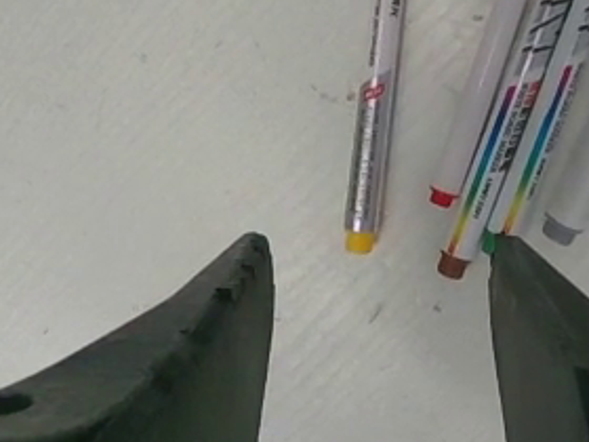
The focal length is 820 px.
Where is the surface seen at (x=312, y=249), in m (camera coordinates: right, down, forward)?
(0.007, 0.009, 0.277)

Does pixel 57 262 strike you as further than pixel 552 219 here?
Yes

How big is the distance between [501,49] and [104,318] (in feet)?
0.554

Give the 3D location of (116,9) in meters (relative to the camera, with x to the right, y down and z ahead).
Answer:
(-0.060, -0.072, 0.280)

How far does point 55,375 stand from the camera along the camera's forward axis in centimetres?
8.9

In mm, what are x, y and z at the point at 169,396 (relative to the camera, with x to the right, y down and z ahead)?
(-12, 17, 83)

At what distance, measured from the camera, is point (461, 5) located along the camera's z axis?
247 mm

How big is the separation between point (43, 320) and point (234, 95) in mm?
112

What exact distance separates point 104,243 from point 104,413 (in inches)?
9.10

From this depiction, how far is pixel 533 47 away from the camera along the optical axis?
23.4cm

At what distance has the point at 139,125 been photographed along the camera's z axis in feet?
0.939

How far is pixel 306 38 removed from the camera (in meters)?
0.263

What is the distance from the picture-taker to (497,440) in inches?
10.70

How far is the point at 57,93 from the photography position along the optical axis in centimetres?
29.3

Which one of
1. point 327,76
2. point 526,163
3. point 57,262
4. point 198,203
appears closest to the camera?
point 526,163

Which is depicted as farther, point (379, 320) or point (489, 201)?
point (379, 320)

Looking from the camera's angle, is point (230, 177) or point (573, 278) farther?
point (230, 177)

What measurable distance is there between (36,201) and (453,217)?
149mm

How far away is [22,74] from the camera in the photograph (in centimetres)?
29.5

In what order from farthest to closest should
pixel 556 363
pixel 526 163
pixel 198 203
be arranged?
pixel 198 203, pixel 526 163, pixel 556 363

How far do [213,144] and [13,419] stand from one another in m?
0.212

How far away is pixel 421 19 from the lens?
25.2cm

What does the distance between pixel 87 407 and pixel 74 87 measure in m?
0.230
